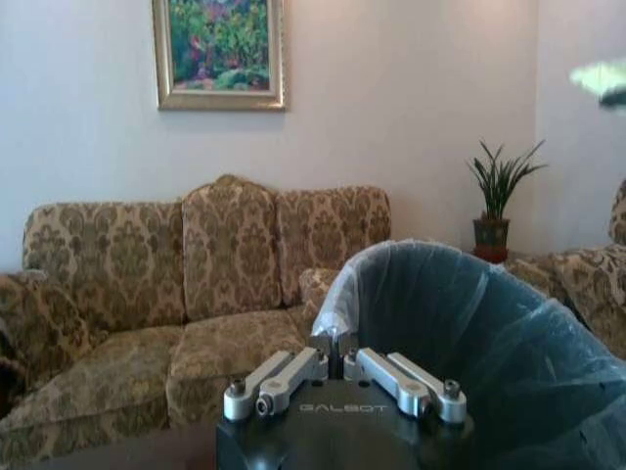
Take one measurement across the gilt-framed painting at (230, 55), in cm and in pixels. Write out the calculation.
Physical span ≈ 78.3 cm
Edge pixels: (156, 55), (283, 55)
Span in pixels = 283 - 156 = 127 px
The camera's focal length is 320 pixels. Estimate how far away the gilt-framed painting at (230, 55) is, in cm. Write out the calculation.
Distance from the camera = focal length × physical span / span in pixels = 320 × 78.3 / 127 = 197.3 cm
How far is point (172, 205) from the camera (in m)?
1.80
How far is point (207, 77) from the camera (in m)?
2.02
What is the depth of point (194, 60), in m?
1.98
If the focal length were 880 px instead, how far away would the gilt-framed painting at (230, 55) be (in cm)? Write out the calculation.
Distance from the camera = focal length × physical span / span in pixels = 880 × 78.3 / 127 = 542.6 cm
